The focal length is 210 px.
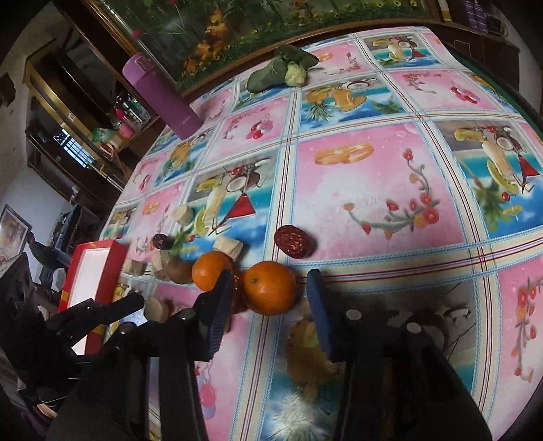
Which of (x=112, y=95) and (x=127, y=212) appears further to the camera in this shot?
(x=112, y=95)

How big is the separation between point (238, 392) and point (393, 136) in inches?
9.34

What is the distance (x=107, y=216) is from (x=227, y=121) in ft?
12.911

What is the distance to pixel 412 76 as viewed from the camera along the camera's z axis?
0.618 ft

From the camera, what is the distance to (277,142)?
22.3 cm

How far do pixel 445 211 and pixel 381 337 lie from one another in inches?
3.97

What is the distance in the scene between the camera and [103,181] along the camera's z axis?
109.51 inches

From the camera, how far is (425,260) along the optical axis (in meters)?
0.098

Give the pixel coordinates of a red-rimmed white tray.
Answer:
(98, 271)

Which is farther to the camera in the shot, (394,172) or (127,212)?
(127,212)

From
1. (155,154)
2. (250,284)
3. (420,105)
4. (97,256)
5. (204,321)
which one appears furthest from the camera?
(155,154)

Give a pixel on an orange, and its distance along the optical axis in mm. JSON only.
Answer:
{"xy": [269, 288], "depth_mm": 114}

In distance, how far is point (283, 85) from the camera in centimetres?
32.7

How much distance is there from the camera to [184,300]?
0.167m

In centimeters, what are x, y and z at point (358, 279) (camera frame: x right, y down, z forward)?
(5.3, 3.3, 11.3)

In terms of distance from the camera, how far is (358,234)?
0.420ft

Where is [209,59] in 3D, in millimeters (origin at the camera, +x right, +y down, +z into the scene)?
(-362, -1007, 948)

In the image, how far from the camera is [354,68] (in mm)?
259

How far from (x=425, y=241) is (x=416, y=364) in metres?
0.084
